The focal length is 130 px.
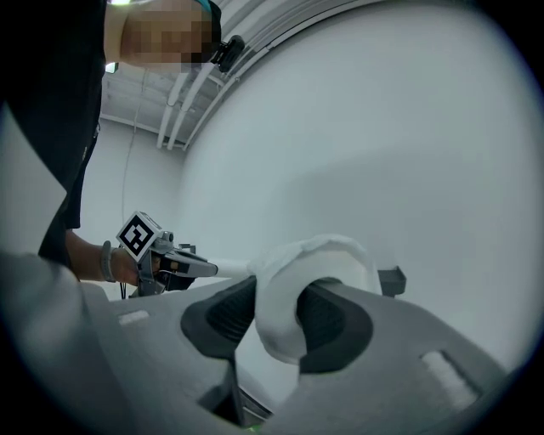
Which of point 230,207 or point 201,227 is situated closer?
point 230,207

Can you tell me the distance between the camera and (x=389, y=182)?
0.706 ft

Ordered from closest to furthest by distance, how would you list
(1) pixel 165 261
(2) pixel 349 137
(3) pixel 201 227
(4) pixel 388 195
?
(1) pixel 165 261, (4) pixel 388 195, (2) pixel 349 137, (3) pixel 201 227

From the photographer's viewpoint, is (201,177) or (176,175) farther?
(176,175)

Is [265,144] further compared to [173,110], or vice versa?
[173,110]

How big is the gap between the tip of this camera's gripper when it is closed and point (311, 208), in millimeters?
259

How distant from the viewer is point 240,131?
662 mm

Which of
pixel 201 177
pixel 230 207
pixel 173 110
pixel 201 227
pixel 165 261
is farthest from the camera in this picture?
pixel 173 110

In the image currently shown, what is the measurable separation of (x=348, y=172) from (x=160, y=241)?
0.432 meters

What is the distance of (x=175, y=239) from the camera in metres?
1.556

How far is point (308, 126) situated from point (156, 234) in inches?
19.34

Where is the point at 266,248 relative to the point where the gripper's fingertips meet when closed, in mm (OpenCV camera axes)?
(-17, 63, 315)

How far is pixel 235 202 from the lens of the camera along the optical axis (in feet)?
1.888

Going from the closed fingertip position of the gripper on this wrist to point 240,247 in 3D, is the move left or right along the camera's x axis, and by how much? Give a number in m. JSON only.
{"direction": "left", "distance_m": 0.132}

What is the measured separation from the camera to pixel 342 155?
0.290m

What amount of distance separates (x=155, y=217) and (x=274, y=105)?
2012 millimetres

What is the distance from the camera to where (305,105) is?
379mm

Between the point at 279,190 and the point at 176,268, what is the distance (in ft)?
1.125

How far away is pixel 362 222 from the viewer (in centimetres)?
24.8

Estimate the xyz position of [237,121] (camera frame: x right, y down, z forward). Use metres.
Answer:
(-0.237, -0.613, 0.725)

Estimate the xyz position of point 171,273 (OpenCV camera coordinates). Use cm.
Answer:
(-19.4, 11.3, 19.3)

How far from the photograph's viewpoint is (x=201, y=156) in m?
1.132

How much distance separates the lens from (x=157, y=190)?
1.527 m

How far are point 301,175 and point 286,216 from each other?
0.128 m

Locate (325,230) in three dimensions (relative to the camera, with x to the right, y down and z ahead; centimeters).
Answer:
(12.7, 4.1, 30.2)

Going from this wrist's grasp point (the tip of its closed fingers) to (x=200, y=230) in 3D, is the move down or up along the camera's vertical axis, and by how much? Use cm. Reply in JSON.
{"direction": "down", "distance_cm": 7.1}

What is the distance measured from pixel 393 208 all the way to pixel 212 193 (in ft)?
2.872
